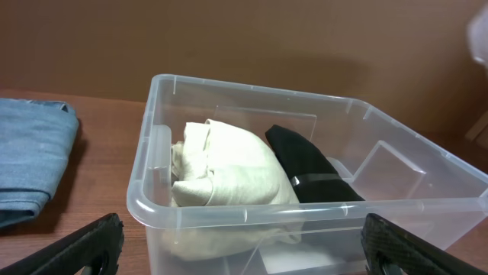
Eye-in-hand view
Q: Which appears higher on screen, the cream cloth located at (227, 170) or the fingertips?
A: the cream cloth located at (227, 170)
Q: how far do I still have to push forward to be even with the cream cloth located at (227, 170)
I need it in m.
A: 0.158 meters
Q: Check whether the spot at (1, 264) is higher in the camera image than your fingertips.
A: no
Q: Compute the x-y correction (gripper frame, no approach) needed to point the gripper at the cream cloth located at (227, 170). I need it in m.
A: left 0.018 meters / down 0.079 meters
